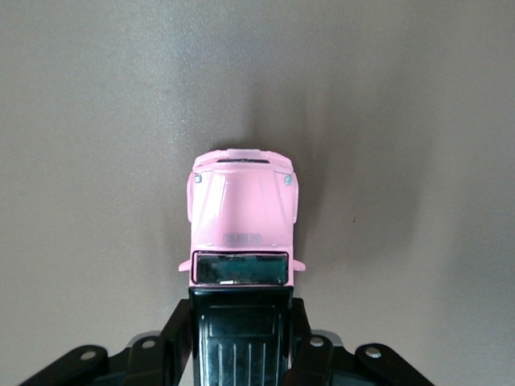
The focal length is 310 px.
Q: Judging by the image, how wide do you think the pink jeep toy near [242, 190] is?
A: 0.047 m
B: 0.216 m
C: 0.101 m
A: A
